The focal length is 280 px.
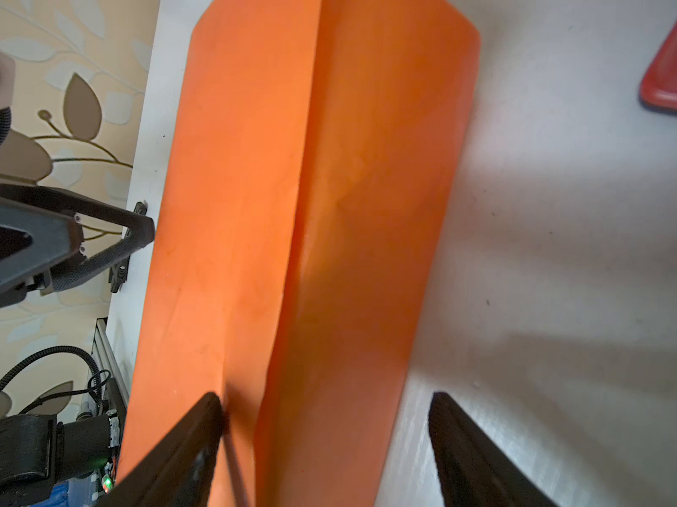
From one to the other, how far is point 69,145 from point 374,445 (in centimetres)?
72.3

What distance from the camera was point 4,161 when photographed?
1.540ft

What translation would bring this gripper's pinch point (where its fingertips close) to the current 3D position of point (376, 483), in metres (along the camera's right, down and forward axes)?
(0.022, 0.053, 0.040)

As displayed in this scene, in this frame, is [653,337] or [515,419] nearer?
[653,337]

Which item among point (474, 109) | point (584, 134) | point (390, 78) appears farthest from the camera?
point (474, 109)

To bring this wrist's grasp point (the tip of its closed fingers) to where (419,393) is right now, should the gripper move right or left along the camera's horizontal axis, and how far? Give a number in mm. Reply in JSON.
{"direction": "right", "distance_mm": 41}

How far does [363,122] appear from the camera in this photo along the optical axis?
0.249 ft

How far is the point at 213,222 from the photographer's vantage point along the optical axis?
103mm

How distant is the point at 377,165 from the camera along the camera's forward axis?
8.3 centimetres

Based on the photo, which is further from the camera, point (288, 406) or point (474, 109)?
point (474, 109)

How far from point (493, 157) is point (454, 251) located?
0.038 m

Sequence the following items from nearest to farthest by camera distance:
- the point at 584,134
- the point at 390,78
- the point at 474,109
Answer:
1. the point at 390,78
2. the point at 584,134
3. the point at 474,109

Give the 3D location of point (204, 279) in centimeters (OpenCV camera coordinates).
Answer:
(-5.1, 0.9, 10.6)

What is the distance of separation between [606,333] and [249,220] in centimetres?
11.6

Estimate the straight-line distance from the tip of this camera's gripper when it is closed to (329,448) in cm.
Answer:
1.5

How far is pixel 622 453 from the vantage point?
0.291 feet

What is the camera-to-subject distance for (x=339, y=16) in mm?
67

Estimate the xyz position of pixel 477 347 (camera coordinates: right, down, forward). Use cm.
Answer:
(5.5, 3.5, 11.6)

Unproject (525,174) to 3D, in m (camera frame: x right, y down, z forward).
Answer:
(0.070, -0.028, 0.109)

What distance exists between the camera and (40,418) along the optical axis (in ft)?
1.146

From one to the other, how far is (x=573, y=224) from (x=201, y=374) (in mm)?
138

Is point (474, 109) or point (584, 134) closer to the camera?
point (584, 134)

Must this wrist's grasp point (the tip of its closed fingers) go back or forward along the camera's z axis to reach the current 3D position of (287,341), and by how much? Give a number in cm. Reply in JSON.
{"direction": "back", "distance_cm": 2.0}

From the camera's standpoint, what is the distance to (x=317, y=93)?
68mm

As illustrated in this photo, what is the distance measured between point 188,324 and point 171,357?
0.073ft

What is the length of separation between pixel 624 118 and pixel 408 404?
12.6 cm

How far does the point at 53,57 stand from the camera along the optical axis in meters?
0.483
